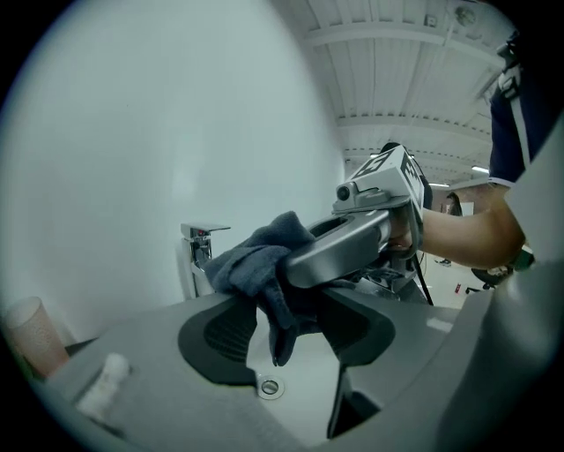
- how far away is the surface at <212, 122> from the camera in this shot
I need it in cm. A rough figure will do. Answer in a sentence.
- From where the picture was taken, the surface at <212, 122> is about 25 cm away.
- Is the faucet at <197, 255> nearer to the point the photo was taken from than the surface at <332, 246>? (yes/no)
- no
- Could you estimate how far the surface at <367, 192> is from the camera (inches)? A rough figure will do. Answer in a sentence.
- Along the camera's viewing axis, the surface at <367, 192> is 5 in out.
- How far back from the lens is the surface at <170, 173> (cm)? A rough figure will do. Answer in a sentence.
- The surface at <170, 173> has a depth from the camera of 20 cm.
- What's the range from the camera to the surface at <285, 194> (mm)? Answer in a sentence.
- Along the camera's viewing axis, the surface at <285, 194> is 602 mm out.
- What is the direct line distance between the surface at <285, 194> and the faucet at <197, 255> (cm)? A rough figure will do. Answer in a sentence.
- From the surface at <285, 194> to the faucet at <197, 255> it is 47 cm.
